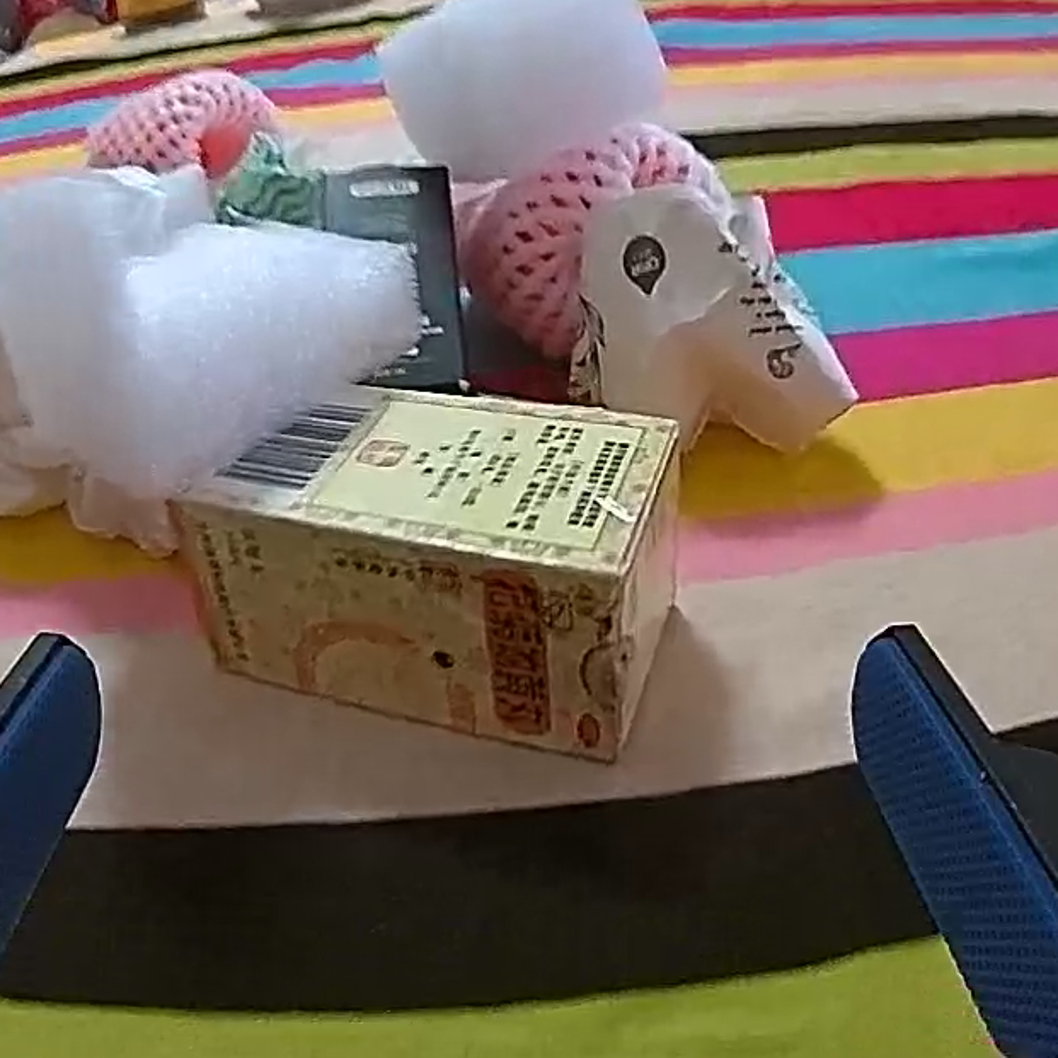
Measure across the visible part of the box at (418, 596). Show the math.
Physical span ≈ 7.1 cm
Edge pixels: (399, 720), (450, 395)
Apparent span = √((450 - 399)² + (720 - 395)²) = 329 px
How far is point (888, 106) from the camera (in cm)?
54.2
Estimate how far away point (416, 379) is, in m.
0.271
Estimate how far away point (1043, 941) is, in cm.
6.6
